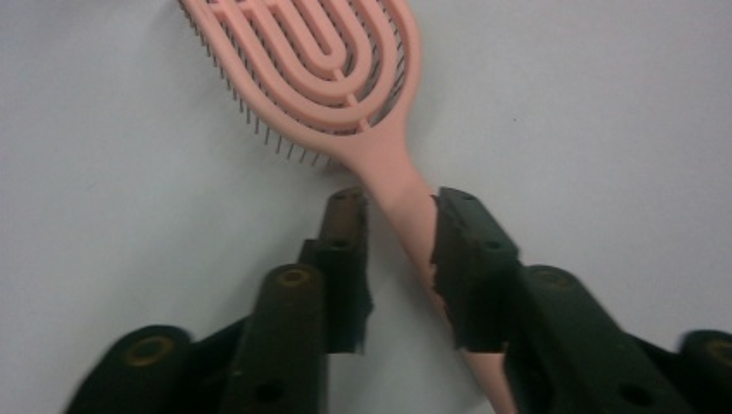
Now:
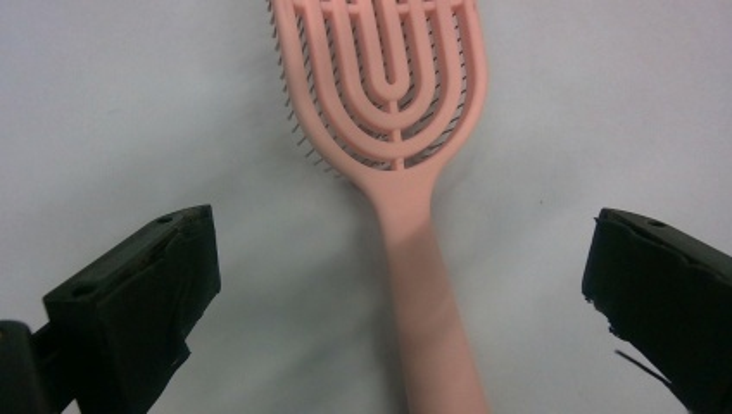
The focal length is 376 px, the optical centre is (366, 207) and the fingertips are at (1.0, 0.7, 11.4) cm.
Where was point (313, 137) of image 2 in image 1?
[276, 125]
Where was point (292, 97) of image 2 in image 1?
[243, 97]
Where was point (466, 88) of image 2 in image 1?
[401, 40]
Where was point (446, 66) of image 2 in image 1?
[375, 27]
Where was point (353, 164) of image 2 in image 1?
[321, 139]
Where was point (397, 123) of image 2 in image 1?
[348, 87]
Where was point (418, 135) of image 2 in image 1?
[371, 93]
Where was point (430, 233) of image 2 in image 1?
[419, 178]
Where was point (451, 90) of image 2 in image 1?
[387, 44]
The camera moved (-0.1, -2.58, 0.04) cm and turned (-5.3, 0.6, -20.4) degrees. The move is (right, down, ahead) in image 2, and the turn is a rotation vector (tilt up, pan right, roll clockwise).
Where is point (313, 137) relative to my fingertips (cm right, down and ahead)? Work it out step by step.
Match in image 1: (276, 125)
Lens distortion: small
Corrected for the turn = (276, 125) rotated by (5.3, -0.6, 20.4) degrees = (311, 60)
Parallax in y = 60 - 137 = -77 px
Pixels from centre = 60 - 207 = -147 px
Depth = (focal length × move down - pixels from centre × move ahead) / parallax = (376 × (-2.58) - (-147) × 0.04) / (-77) = (-970.08 - (-5.88)) / (-77) = -964.2 / (-77) = 12.5 cm
Right of the camera = (x - centre x) × depth / focal length = (313 - 366) × 12.5 / 376 = -1.8 cm
Down from the camera = (y - centre y) × depth / focal length = (137 - 207) × 12.5 / 376 = -2.3 cm
From the fingertips = (right, down, depth) - fingertips = (-1.8, -2.3, 12.5) - (1.0, 0.7, 11.4) = (-2.8, -3.0, 1.1) cm
Between the fingers? no
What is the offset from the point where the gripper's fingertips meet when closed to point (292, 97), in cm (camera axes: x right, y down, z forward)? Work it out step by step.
Match in image 1: (243, 97)
Lens distortion: small
Corrected for the turn = (243, 97) rotated by (5.3, -0.6, 20.4) degrees = (288, 20)
Parallax in y = 20 - 97 = -77 px
Pixels from centre = 20 - 207 = -187 px
Depth = (focal length × move down - pixels from centre × move ahead) / parallax = (376 × (-2.58) - (-187) × 0.04) / (-77) = (-970.08 - (-7.48)) / (-77) = -962.6 / (-77) = 12.5 cm
Right of the camera = (x - centre x) × depth / focal length = (292 - 366) × 12.5 / 376 = -2.5 cm
Down from the camera = (y - centre y) × depth / focal length = (97 - 207) × 12.5 / 376 = -3.7 cm
From the fingertips = (right, down, depth) - fingertips = (-2.5, -3.7, 12.5) - (1.0, 0.7, 11.4) = (-3.5, -4.4, 1.1) cm
Between the fingers? no
